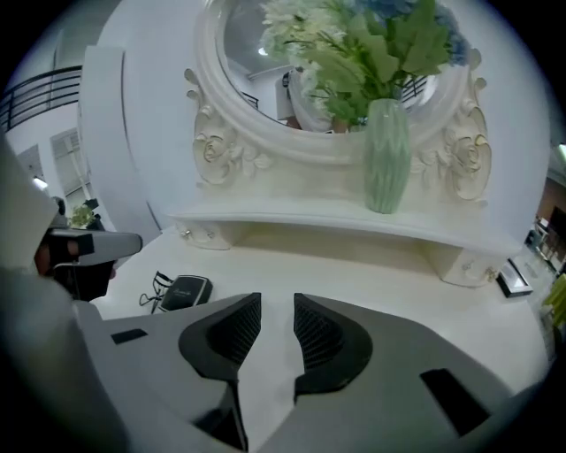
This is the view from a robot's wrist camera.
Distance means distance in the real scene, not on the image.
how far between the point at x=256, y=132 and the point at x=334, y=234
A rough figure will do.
Roughly 248 millimetres
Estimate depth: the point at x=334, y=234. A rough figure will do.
Roughly 264 millimetres
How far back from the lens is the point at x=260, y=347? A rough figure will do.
Roughly 112 millimetres
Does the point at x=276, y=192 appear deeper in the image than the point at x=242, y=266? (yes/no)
Yes
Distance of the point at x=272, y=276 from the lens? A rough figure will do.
Roughly 194 millimetres
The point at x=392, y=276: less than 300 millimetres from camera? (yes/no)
Yes
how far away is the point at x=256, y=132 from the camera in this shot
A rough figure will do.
Roughly 207 millimetres
